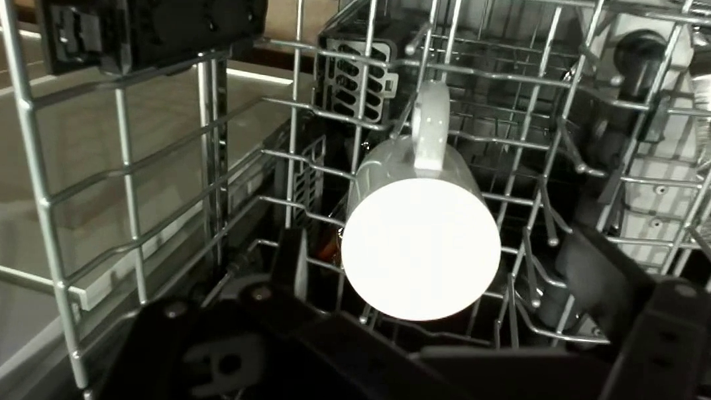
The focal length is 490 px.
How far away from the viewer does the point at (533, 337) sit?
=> 0.361 m
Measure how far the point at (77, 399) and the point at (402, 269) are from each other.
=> 0.235 m
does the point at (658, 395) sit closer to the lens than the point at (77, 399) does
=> yep
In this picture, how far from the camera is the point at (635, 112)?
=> 0.281 m
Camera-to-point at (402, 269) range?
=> 0.262 m
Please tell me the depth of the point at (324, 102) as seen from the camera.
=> 0.538 m
